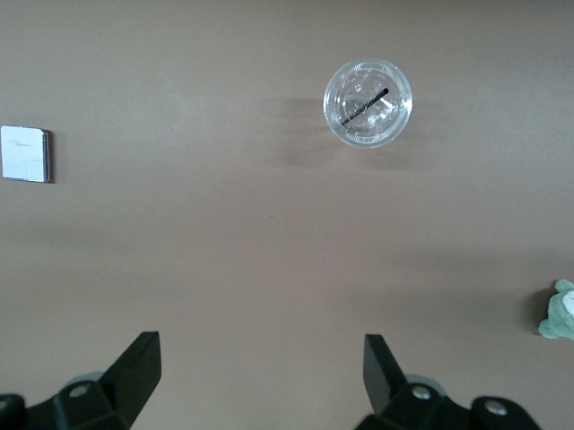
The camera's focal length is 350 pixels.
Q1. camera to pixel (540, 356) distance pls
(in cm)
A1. ~56.6 cm

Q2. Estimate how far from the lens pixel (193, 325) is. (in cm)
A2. ~60.4 cm

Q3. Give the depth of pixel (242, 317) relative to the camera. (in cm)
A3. ~59.4 cm

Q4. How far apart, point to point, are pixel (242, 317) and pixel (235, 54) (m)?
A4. ~0.427 m

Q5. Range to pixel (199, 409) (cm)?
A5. ~63.0 cm

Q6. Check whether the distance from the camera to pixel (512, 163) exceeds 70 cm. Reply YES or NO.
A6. NO

